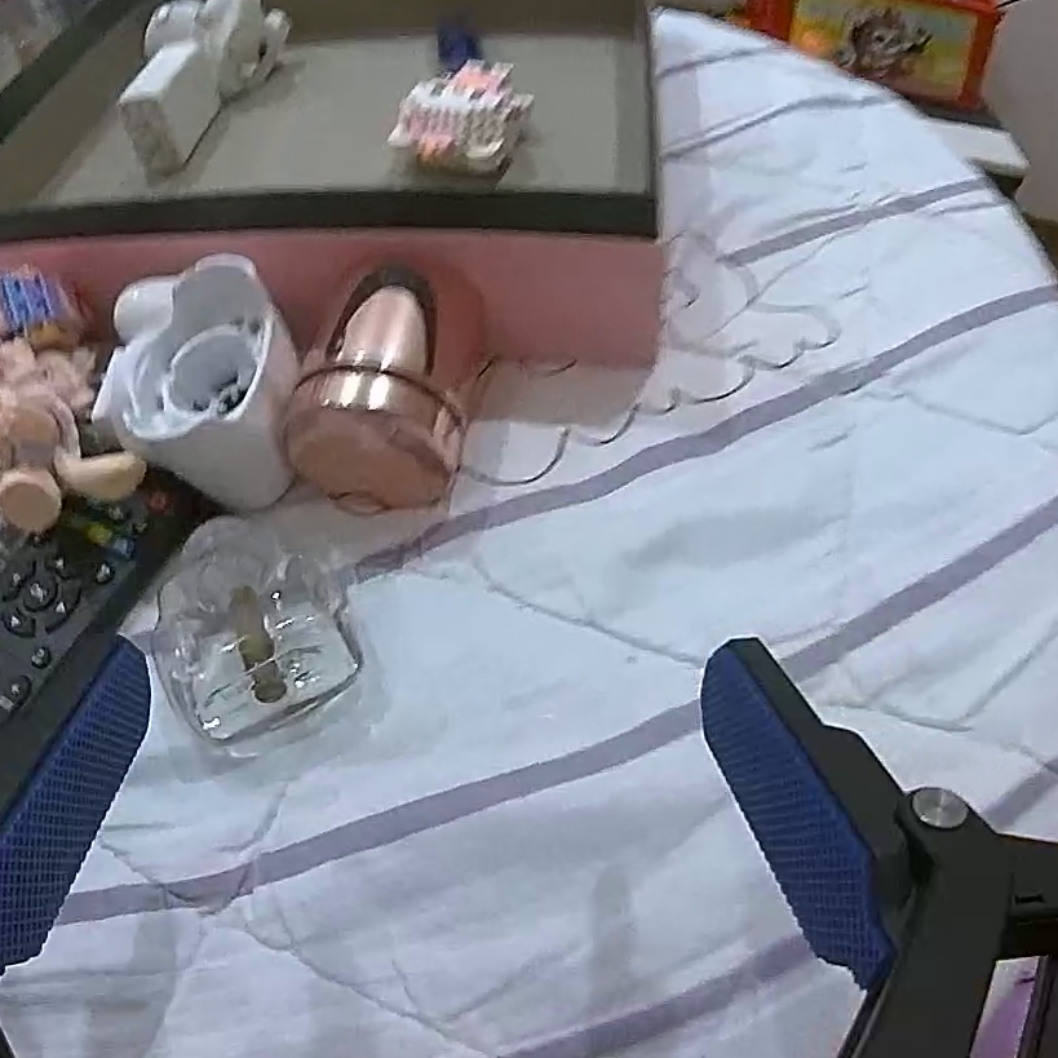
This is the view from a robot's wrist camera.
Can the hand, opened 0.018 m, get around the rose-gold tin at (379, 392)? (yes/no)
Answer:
No
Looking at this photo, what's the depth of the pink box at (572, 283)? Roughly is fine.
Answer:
21 cm
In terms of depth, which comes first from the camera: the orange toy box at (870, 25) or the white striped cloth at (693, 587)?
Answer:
The white striped cloth
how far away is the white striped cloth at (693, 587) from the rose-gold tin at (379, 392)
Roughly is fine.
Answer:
9 cm
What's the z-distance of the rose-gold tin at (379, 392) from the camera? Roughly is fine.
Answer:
19 cm
